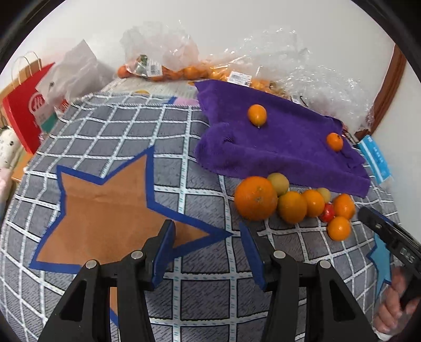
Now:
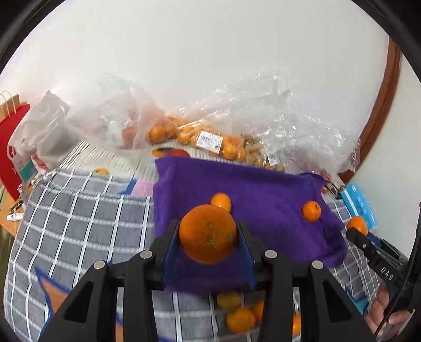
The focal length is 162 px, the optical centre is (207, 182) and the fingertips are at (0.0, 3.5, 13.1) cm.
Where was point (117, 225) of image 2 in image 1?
[161, 122]
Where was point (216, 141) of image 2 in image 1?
[246, 79]
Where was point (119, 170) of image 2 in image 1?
[159, 92]
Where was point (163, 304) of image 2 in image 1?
[209, 183]
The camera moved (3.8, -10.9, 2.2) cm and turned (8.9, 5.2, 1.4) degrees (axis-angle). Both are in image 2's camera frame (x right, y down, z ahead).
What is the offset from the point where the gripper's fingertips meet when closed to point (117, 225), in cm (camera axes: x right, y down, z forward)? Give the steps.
Same point in image 1: (161, 122)
Lens distortion: too large to triangulate
Depth ≈ 19.4 cm
Right of the camera ≈ -12.5 cm
Down from the camera ≈ 5.9 cm
From the fingertips = (right, down, depth) - fingertips = (-12.5, 5.9, 19.4) - (0.0, 3.5, 13.1) = (-12.5, 2.4, 6.3) cm
Between the fingers? no
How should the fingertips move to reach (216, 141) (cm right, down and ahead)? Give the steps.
Same point in image 1: (246, 79)
Lens distortion: too large to triangulate
Depth ≈ 35.4 cm
Right of the camera ≈ 2.0 cm
Down from the camera ≈ -9.3 cm
From the fingertips = (right, down, depth) - fingertips = (2.0, -9.3, 35.4) - (0.0, 3.5, 13.1) = (2.0, -12.8, 22.3) cm
Between the fingers? no
